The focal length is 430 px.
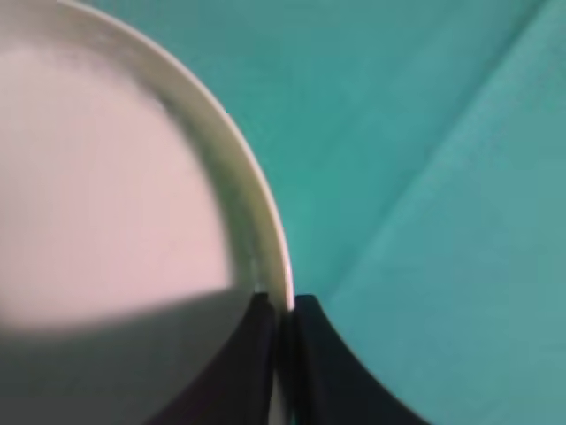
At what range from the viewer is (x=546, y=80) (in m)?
0.158

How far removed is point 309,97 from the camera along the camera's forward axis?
15.2 cm

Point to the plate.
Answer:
(264,222)

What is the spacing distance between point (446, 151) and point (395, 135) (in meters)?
0.019

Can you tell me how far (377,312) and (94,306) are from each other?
0.092 meters

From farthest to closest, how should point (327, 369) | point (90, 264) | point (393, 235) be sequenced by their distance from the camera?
point (393, 235), point (90, 264), point (327, 369)

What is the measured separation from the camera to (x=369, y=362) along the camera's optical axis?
0.150m

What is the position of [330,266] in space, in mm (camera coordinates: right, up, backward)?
(16, -24, -150)

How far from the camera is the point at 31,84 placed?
12.2 centimetres

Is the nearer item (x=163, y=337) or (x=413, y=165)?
(x=163, y=337)

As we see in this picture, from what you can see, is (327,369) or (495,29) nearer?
(327,369)

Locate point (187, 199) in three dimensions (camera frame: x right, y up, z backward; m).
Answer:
(-0.029, -0.001, -0.126)

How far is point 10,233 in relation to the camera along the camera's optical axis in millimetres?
121

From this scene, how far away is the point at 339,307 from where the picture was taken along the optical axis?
0.499 feet

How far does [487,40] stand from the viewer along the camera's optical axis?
157 mm

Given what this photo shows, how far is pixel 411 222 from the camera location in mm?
157

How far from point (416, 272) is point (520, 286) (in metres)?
0.037

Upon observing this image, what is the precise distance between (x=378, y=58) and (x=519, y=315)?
0.341 feet
